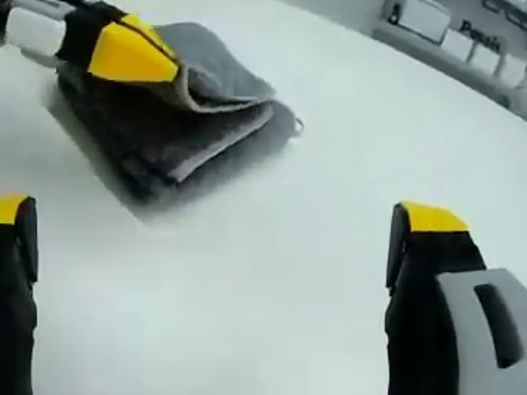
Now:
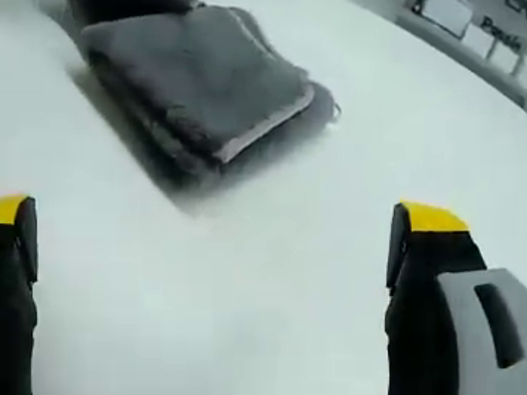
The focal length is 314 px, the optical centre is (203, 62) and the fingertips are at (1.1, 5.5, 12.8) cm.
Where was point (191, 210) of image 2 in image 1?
[155, 225]
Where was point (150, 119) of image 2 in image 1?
[112, 141]
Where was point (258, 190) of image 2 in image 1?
[216, 205]
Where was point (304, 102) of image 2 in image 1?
[261, 121]
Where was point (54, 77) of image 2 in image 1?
[28, 104]
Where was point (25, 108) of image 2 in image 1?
[3, 132]
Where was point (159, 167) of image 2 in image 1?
[123, 186]
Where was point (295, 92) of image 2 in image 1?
[253, 111]
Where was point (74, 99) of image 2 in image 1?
[47, 124]
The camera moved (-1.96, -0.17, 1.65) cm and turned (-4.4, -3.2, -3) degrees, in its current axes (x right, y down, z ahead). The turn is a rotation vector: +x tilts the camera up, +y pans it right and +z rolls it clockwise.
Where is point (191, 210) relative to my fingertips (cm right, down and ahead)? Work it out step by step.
In image 1: (155, 225)
Lens distortion: too large to triangulate
Depth by eye ≈ 17.7 cm
Right of the camera ≈ -0.7 cm
Down from the camera ≈ 9.1 cm
From the fingertips = (right, down, depth) - fingertips = (-0.7, 9.1, 17.7) - (1.1, 5.5, 12.8) = (-1.8, 3.6, 4.9) cm
Would the fingertips close on that exact spot? no
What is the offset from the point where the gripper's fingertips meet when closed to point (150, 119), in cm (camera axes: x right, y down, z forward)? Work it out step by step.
In image 1: (112, 141)
Lens distortion: too large to triangulate
Depth by eye ≈ 20.0 cm
Right of the camera = (x - centre x) × depth / focal length = (150 - 203) × 20.0 / 314 = -3.4 cm
Down from the camera = (y - centre y) × depth / focal length = (119 - 62) × 20.0 / 314 = 3.6 cm
From the fingertips = (right, down, depth) - fingertips = (-3.4, 3.6, 20.0) - (1.1, 5.5, 12.8) = (-4.5, -1.9, 7.2) cm
Would the fingertips close on that exact spot? no
